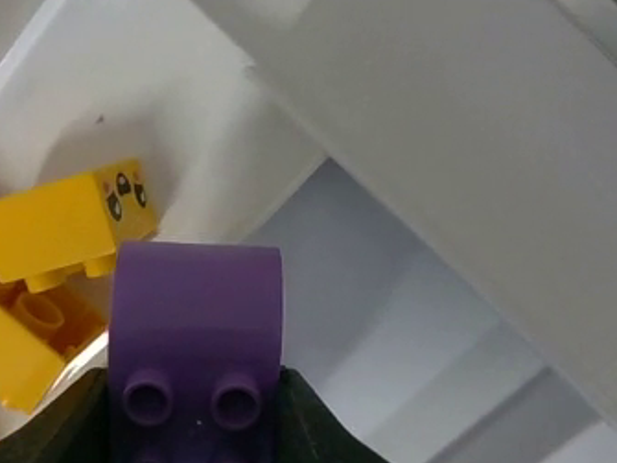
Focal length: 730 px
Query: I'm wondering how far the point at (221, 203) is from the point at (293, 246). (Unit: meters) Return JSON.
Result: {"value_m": 0.021}
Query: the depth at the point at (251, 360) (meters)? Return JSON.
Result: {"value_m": 0.130}
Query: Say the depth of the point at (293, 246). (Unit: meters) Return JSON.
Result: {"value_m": 0.187}
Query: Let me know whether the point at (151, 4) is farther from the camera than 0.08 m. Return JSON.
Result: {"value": true}
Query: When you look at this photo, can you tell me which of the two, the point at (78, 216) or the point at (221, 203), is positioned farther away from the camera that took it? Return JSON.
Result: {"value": "point at (221, 203)"}
